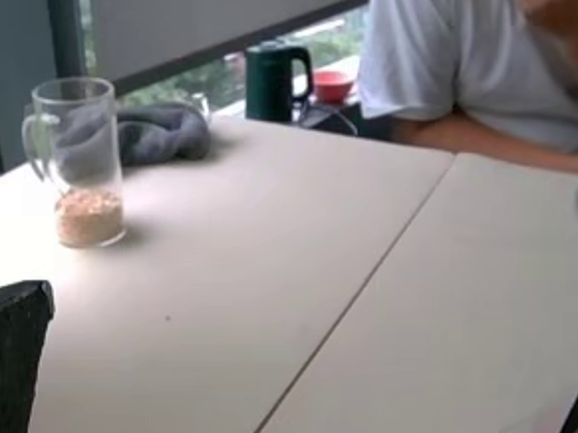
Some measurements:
The spot at pixel (134,304) appears at a camera distance of five hundred forty-four millimetres.
Looking at the spot at pixel (316,356) and the spot at pixel (497,98), the camera sits closer to the spot at pixel (316,356).
The spot at pixel (134,304) and the spot at pixel (32,219) are one hundred sixty-two millimetres apart.
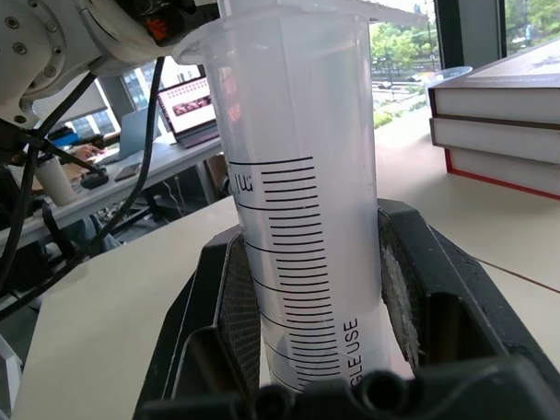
The graduated barrel at pixel (302,255) appears at a camera distance of seventy-six millimetres.
Looking at the spot at pixel (384,337) and the spot at pixel (64,199), the camera sits closer to the spot at pixel (384,337).
The spot at pixel (384,337) and the graduated barrel at pixel (302,255) are thirty-eight millimetres apart.
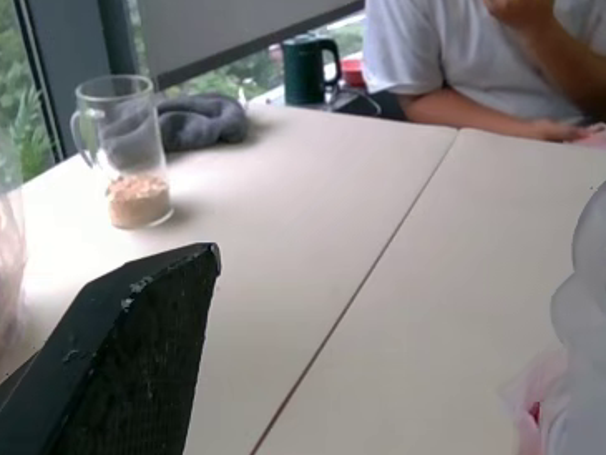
The spot at pixel (525,47) appears at a camera distance of nine hundred eighteen millimetres.
The spot at pixel (525,47) and the spot at pixel (384,213) are four hundred seventy millimetres apart.
